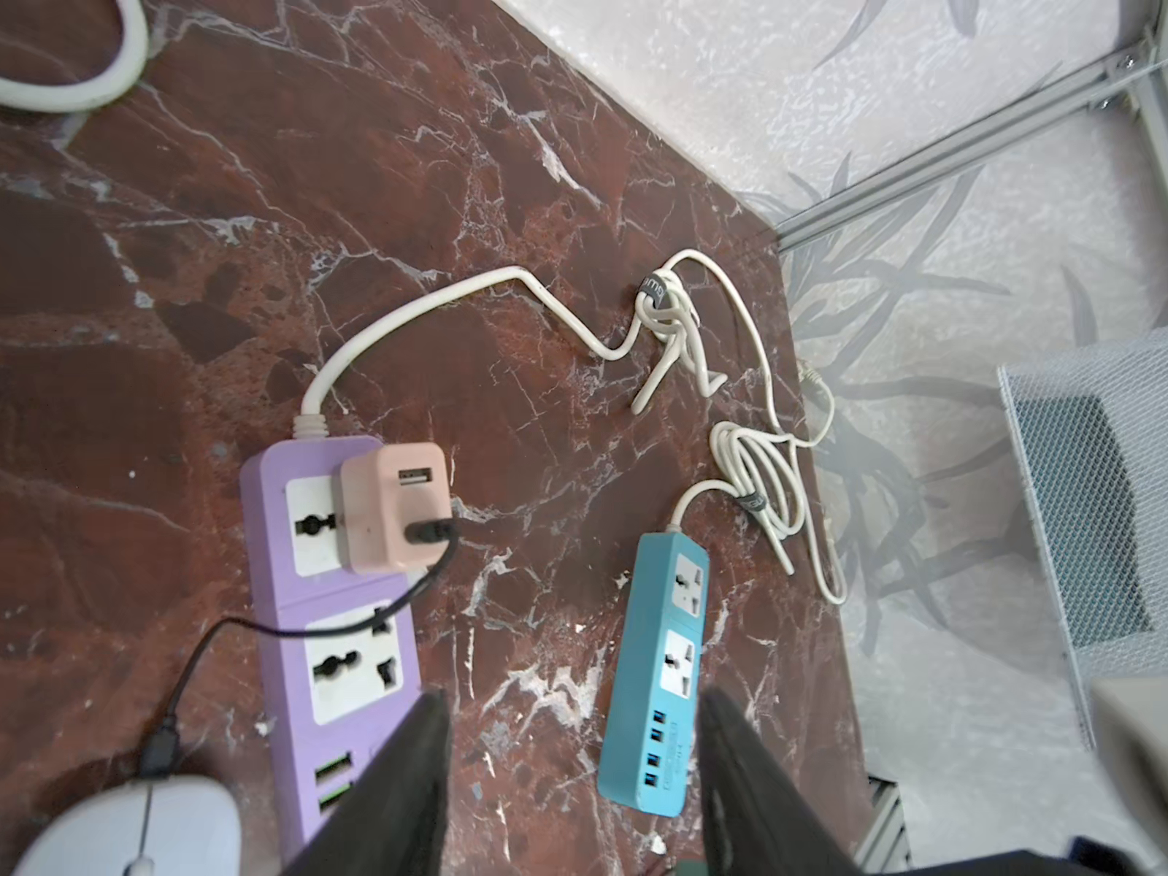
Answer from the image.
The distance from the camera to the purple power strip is 0.18m.
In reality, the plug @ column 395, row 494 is 0.04m wide.
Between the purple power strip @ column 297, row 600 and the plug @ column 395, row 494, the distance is 0.06m.
